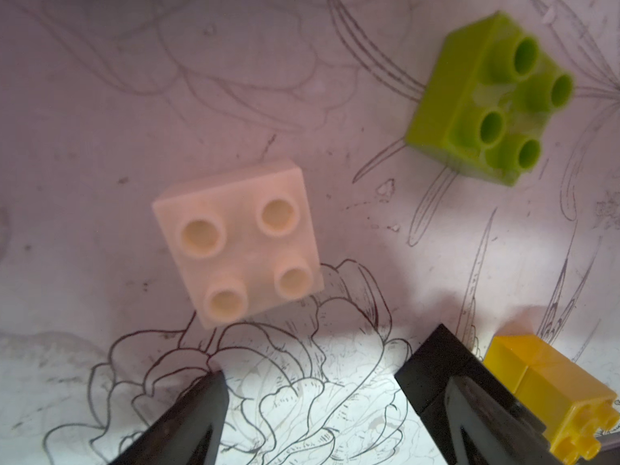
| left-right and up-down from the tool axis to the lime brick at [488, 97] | right 0.038 meters, up 0.087 meters |
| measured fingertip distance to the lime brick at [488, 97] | 0.096 meters |
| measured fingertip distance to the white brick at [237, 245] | 0.064 meters |
